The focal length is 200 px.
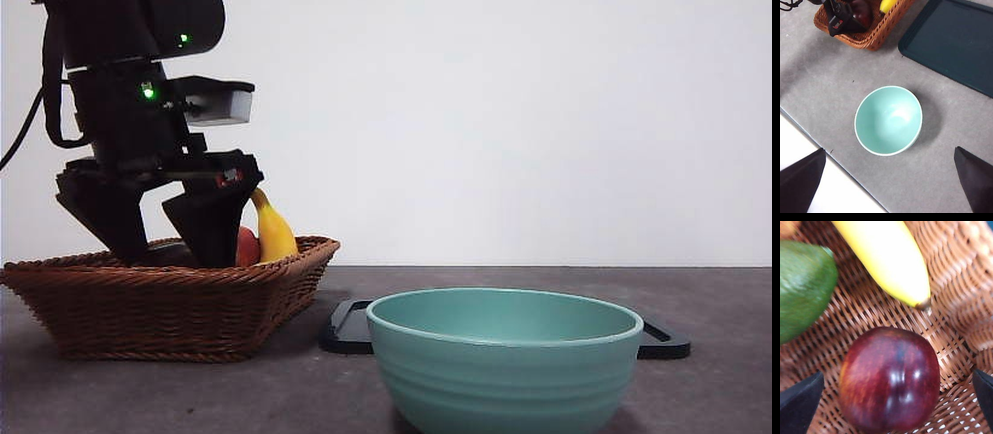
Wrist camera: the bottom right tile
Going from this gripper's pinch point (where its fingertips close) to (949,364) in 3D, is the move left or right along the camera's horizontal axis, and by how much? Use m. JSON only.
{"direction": "right", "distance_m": 0.043}

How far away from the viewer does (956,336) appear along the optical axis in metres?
0.16

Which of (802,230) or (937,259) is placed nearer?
(937,259)

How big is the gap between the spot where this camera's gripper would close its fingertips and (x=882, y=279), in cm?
6.3

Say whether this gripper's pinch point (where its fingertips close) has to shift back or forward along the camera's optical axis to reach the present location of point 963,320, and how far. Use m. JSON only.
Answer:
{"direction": "forward", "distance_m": 0.026}

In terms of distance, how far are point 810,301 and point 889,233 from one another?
0.07 m

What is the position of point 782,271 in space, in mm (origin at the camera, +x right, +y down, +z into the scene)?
(-59, -32, 120)

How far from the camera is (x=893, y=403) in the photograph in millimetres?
109

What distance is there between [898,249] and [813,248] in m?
0.05

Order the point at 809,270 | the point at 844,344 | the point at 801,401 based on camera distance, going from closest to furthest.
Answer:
the point at 801,401
the point at 809,270
the point at 844,344

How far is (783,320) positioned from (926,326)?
10.3 centimetres

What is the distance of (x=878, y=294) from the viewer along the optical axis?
171 millimetres

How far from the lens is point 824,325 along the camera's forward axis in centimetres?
17.1

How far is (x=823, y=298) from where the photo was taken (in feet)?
0.46

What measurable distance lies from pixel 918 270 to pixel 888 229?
0.099ft

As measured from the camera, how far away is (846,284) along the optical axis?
17.2 centimetres

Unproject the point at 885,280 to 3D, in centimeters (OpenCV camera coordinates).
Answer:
(-0.1, -3.0, 13.0)

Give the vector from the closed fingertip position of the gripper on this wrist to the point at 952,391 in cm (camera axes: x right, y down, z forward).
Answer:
(4.4, 2.2, 3.8)

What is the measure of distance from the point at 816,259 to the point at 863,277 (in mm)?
51

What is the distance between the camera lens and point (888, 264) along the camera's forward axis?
0.12 meters

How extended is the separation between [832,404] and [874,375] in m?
0.08

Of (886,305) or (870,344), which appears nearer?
(870,344)

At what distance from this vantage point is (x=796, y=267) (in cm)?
12.2

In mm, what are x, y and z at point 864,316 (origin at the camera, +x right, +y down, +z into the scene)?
(-18, -10, 172)

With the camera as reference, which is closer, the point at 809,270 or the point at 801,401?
the point at 801,401

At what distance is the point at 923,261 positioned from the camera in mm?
129

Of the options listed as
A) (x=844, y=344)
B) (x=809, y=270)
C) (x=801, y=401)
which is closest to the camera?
(x=801, y=401)
